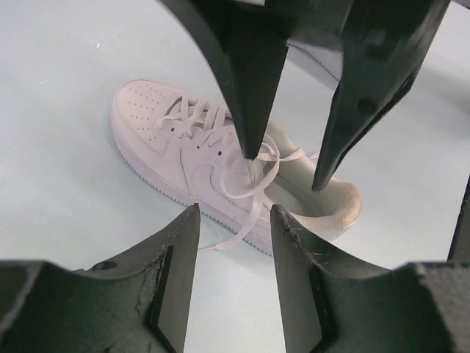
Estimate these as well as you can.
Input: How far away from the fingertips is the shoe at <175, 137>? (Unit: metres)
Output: 0.148
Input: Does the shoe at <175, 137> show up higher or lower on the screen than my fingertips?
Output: higher
